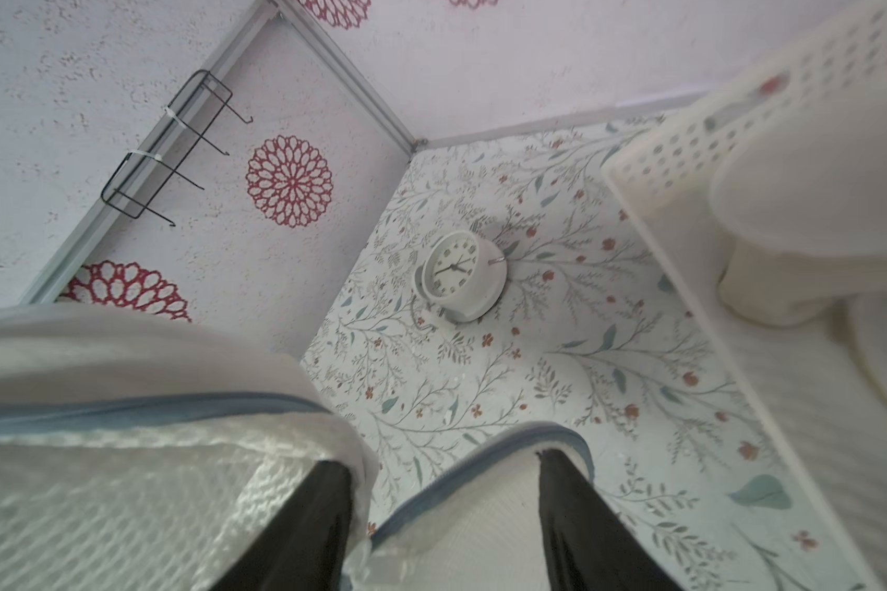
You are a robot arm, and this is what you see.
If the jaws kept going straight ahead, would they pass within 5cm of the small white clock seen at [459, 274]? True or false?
False.

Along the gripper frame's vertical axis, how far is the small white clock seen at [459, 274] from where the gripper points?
12.2cm down.

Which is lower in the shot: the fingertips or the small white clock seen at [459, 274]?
The fingertips.

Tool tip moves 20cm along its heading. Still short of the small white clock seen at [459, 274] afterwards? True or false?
True.

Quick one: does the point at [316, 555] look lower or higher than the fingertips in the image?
Lower.

